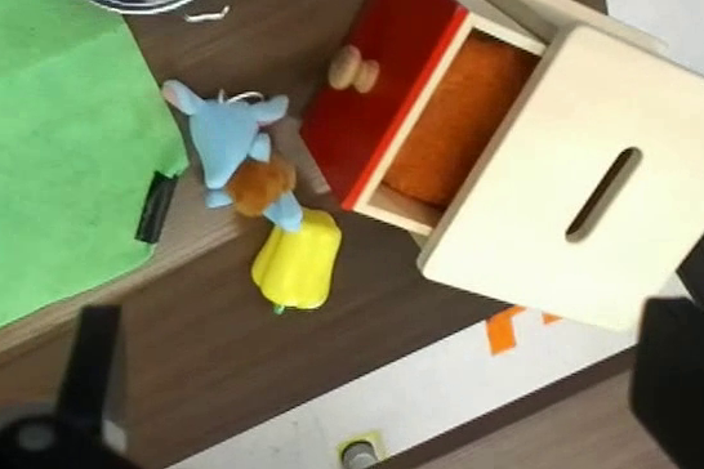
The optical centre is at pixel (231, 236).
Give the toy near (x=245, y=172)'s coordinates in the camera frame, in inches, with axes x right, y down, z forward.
(0.4, -1.4, 21.1)

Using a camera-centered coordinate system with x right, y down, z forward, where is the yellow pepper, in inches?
(1.5, 0.9, 22.4)

